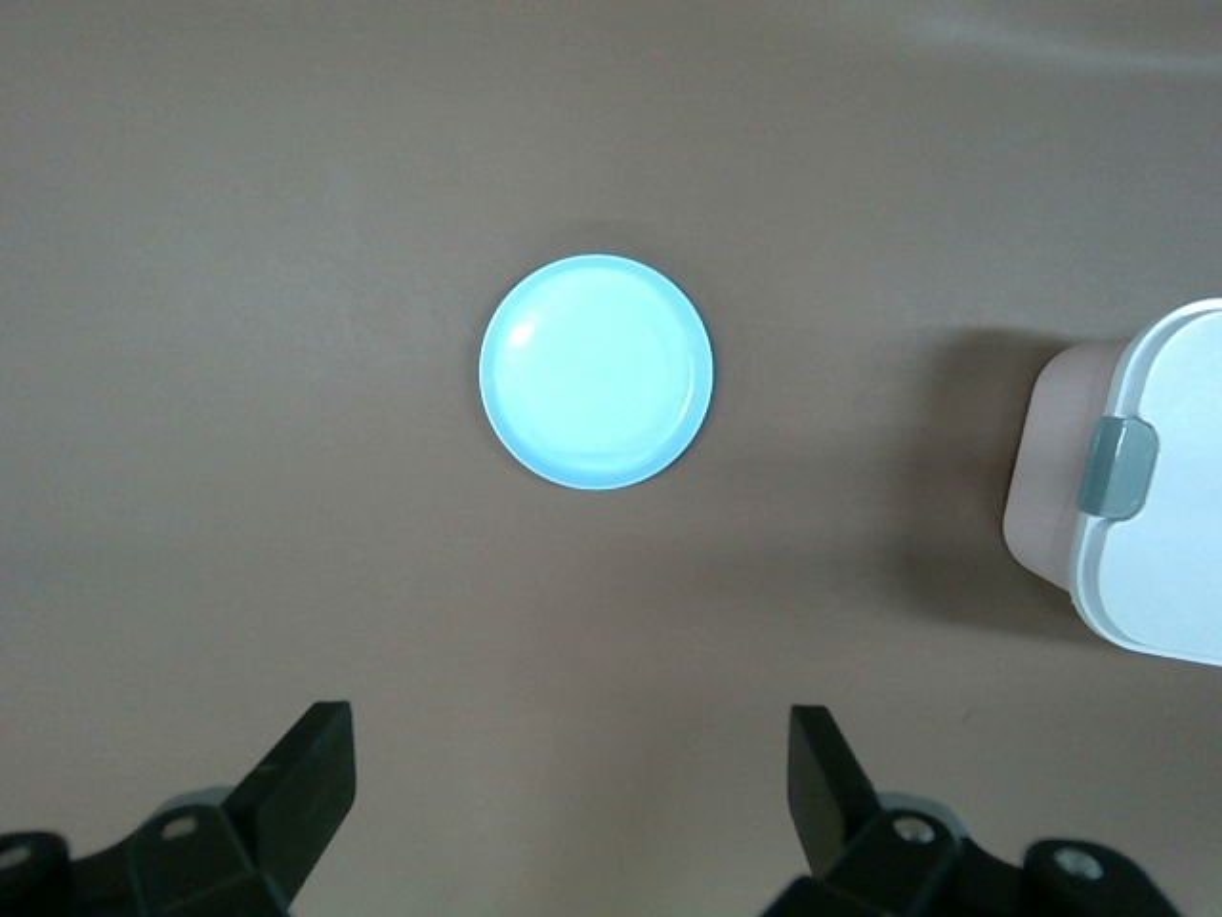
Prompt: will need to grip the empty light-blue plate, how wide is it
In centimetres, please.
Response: 19 cm

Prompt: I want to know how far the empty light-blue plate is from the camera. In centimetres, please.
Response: 60 cm

